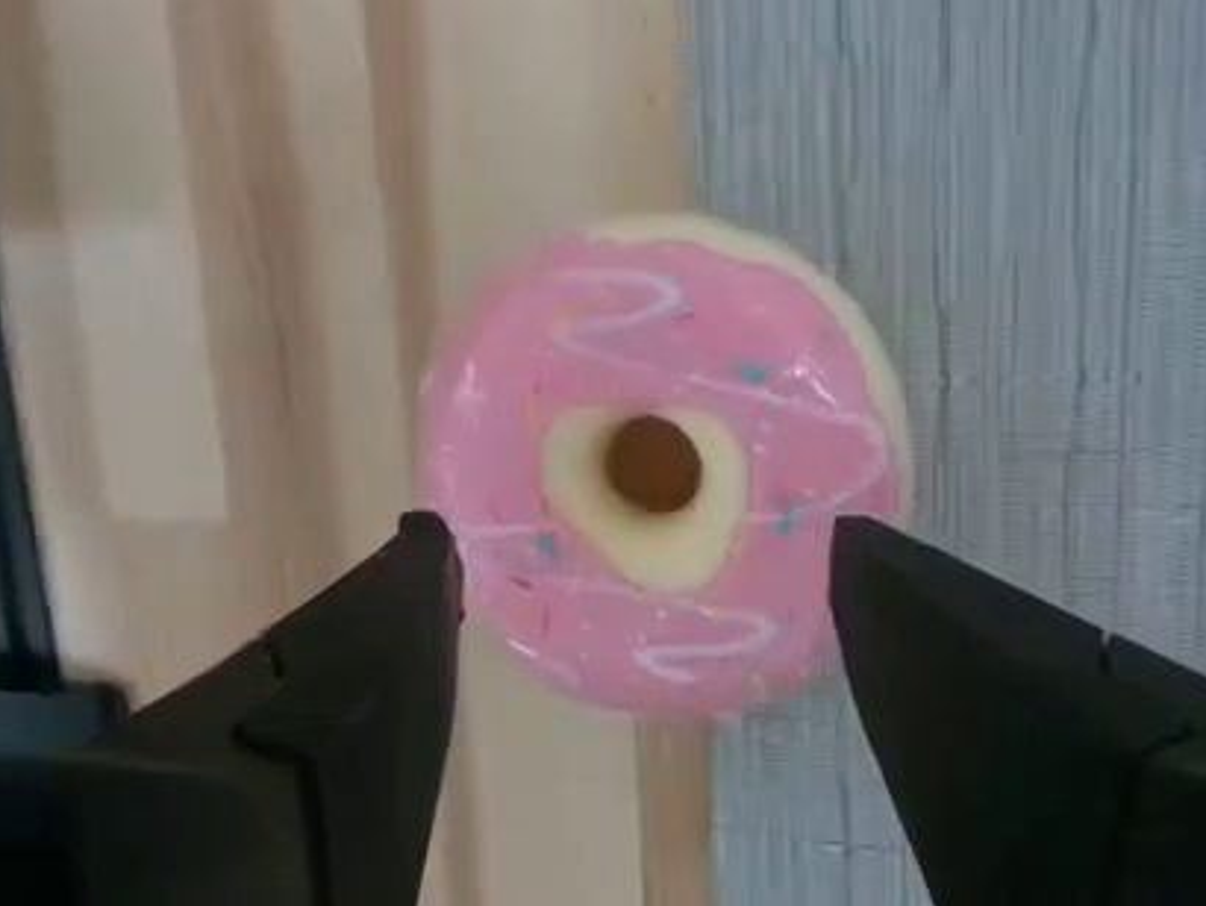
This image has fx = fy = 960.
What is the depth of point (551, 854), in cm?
19.6
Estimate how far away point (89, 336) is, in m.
0.207
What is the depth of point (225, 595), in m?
0.209
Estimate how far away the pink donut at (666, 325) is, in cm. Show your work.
Physical size ≈ 7.8 cm
Edges: (545, 675), (771, 242)
Apparent size = √((771 - 545)² + (675 - 242)²) = 488 px
Distance from the camera = focal length · physical size / apparent size = 960 · 7.8 / 488 = 15.3 cm
